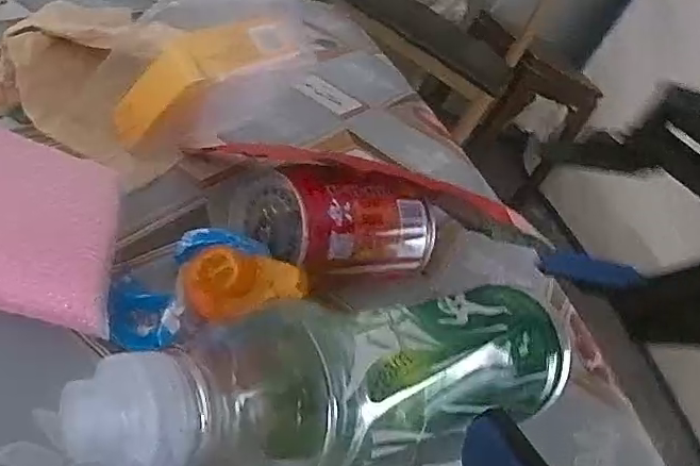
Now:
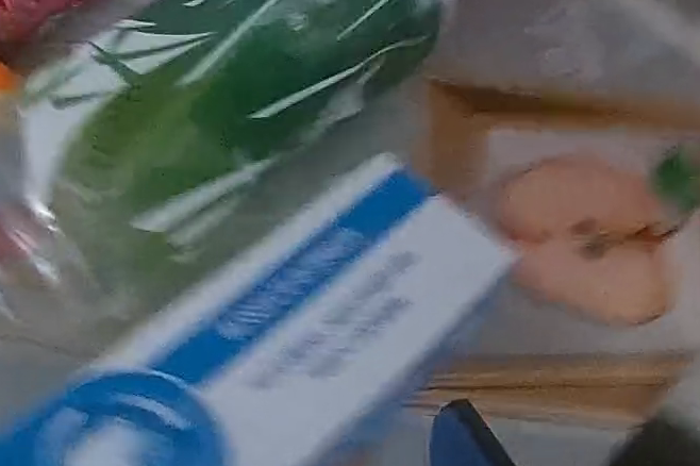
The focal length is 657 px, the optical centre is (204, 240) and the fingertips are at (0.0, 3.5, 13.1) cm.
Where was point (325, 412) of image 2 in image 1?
out of view
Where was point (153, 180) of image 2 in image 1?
[390, 416]
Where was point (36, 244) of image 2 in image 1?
[336, 417]
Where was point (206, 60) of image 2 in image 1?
[442, 362]
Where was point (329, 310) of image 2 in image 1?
out of view
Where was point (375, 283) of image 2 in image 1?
out of view
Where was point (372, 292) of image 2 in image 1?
out of view
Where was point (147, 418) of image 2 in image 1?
out of view
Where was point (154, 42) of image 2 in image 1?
[418, 333]
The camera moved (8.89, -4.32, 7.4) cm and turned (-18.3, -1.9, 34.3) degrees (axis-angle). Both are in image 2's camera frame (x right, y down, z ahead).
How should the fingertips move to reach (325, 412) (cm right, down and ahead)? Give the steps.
Same point in image 1: out of view, so can't triangulate
Estimated depth: about 13.4 cm
Right of the camera: about 2.6 cm
Down from the camera: about 3.7 cm
Offset = (right, down, depth) - fingertips = (2.6, 3.7, 13.4) - (0.0, 3.5, 13.1) = (2.6, 0.2, 0.3) cm
Would the fingertips close on that exact spot? maybe
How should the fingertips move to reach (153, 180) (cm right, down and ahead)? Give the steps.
Same point in image 1: (390, 416)
Lens distortion: too large to triangulate
Estimated depth: about 15.0 cm
Right of the camera = (x - centre x) * depth / focal length = (153 - 204) * 15.0 / 657 = -1.2 cm
Down from the camera = (y - centre y) * depth / focal length = (180 - 240) * 15.0 / 657 = -1.4 cm
Offset = (right, down, depth) - fingertips = (-1.2, -1.4, 15.0) - (0.0, 3.5, 13.1) = (-1.2, -4.9, 1.9) cm
Would the fingertips close on that exact spot? no
